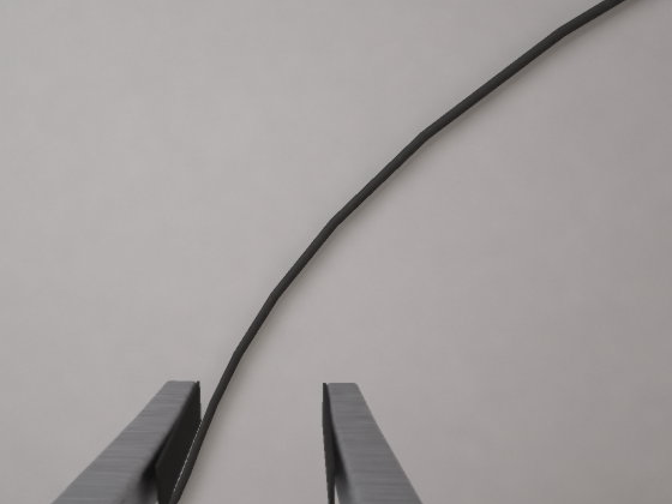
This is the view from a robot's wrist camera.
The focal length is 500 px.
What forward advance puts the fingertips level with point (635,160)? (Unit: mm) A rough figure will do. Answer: Around 107 millimetres forward.
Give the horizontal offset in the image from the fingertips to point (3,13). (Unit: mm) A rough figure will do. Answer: 121 millimetres to the left, roughly.
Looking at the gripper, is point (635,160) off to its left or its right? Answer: From what I can see, right.
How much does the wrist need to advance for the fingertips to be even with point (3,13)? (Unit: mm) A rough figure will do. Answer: Around 116 millimetres forward.
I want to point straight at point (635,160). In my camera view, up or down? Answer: Go up.
